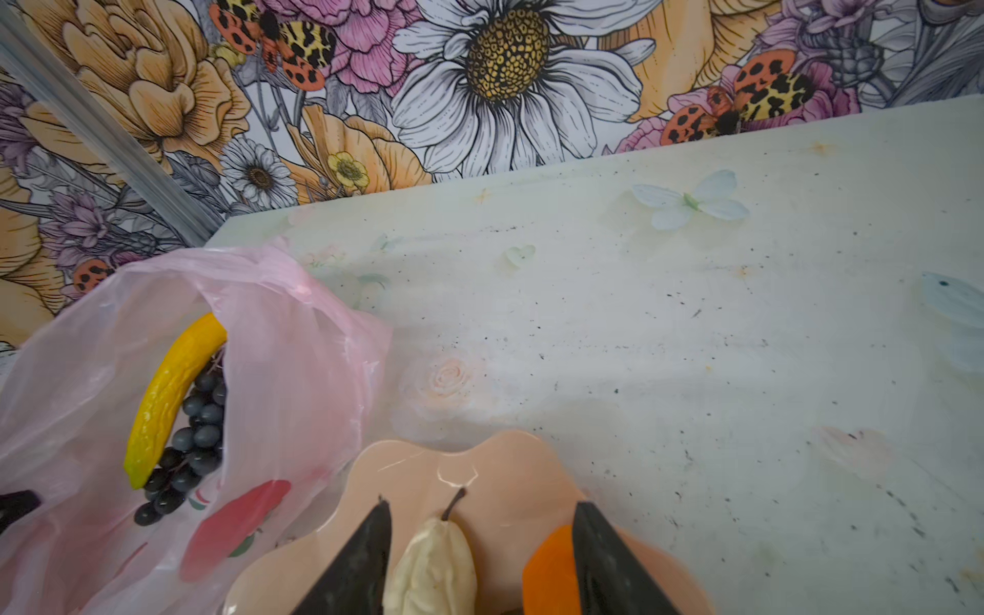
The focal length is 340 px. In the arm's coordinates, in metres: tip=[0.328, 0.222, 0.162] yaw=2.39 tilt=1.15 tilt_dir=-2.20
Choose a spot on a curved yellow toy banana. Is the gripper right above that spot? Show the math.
Curved yellow toy banana: at (186, 360)
Spot straight below the gripper: (532, 557)
Gap right in the image ≈ -0.289 m
Gap up in the image ≈ 0.142 m
Image right, in the arm's axes = (cos(yaw), sin(yaw)) = (cos(2.39), sin(2.39)) = (-0.731, 0.683)
Image up, in the arm's axes = (-sin(yaw), cos(yaw)) = (-0.683, -0.731)
Move = gap right × image right + gap up × image up = -0.289 × (-0.731, 0.683) + 0.142 × (-0.683, -0.731) = (0.114, -0.301) m
Target = tip + move = (0.328, 0.222) + (0.114, -0.301) = (0.442, -0.079) m
Distance to move = √(0.114² + (-0.301)²) = 0.322 m
Lined up (within 0.02 m)? 0.322 ≥ 0.02, so no
